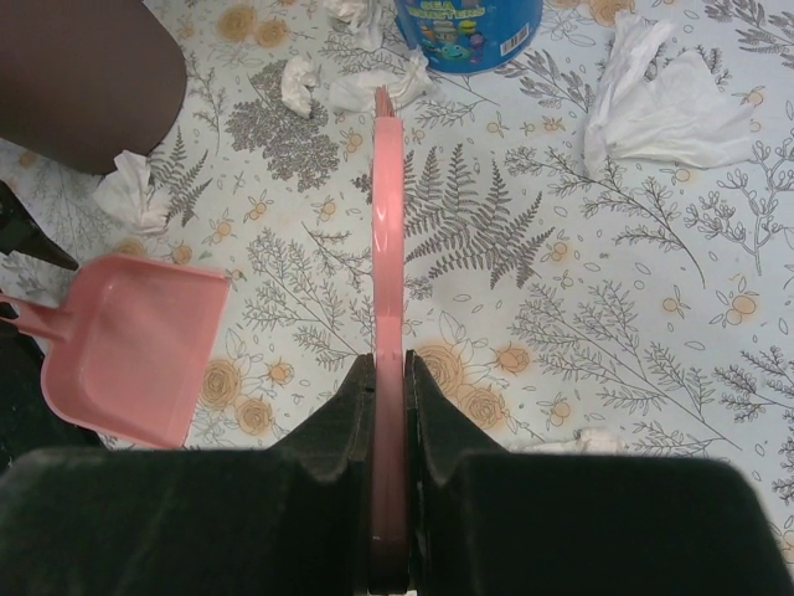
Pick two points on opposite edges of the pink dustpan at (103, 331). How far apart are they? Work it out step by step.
Physical size: about 13.8 cm
Edges: (77, 424), (125, 255)
Size in the image = sqrt((125 - 77)^2 + (424 - 255)^2) = 176 px
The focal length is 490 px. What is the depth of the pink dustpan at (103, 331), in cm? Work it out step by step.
Distance = focal length * physical size / size in the image = 490 * 13.8 / 176 = 38.4 cm
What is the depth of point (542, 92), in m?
0.360
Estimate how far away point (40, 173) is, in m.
0.470
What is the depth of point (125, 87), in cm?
38.2
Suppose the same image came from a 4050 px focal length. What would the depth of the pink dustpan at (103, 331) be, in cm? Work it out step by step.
Distance = focal length * physical size / size in the image = 4050 * 13.8 / 176 = 317.6 cm
